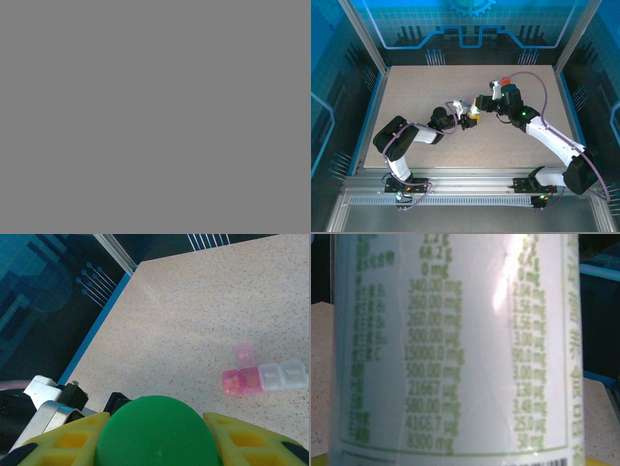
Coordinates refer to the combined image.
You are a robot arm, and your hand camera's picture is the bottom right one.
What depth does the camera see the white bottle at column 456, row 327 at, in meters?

0.044 meters

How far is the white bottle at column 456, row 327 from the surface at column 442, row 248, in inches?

0.5 inches

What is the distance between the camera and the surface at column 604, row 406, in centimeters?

50.1 centimeters

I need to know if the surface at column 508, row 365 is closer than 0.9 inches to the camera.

No

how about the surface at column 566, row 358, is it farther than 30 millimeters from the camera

Yes

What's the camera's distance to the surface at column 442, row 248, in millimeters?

44 millimeters

